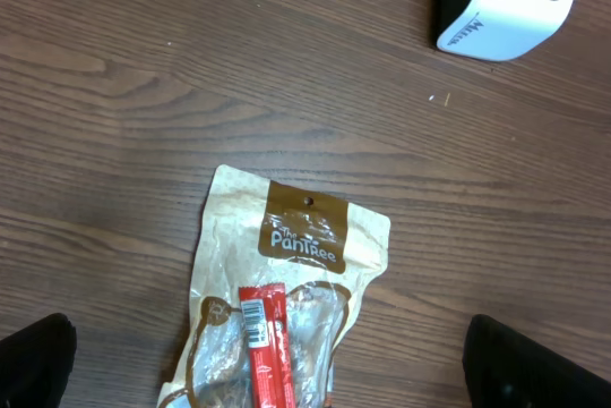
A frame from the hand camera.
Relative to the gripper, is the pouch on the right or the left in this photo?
Right.
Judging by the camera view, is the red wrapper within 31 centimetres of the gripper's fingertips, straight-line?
Yes.
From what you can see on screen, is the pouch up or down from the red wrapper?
Up.
